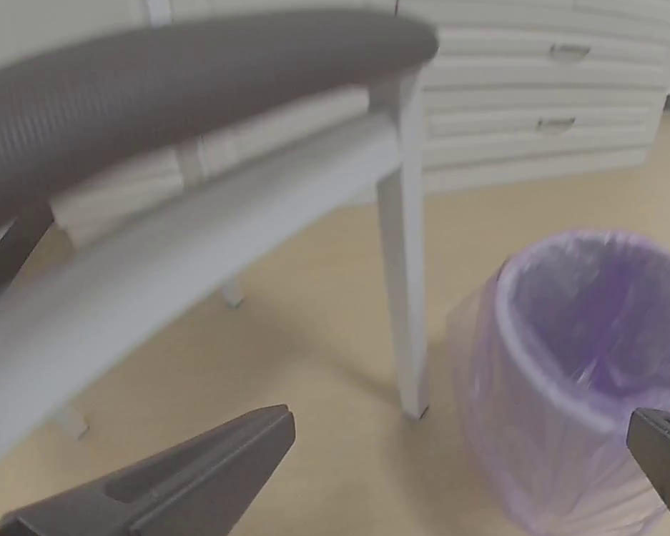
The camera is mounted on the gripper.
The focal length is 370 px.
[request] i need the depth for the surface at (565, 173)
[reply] Estimated at 0.848 m.
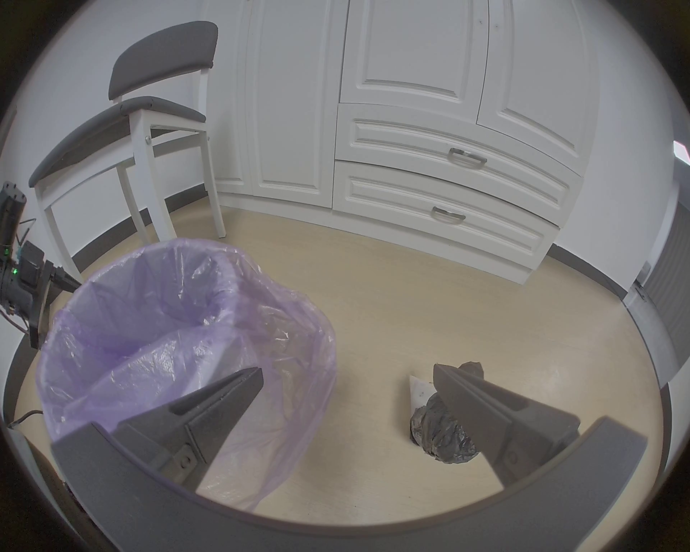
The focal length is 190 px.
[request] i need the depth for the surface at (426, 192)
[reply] Estimated at 0.519 m.
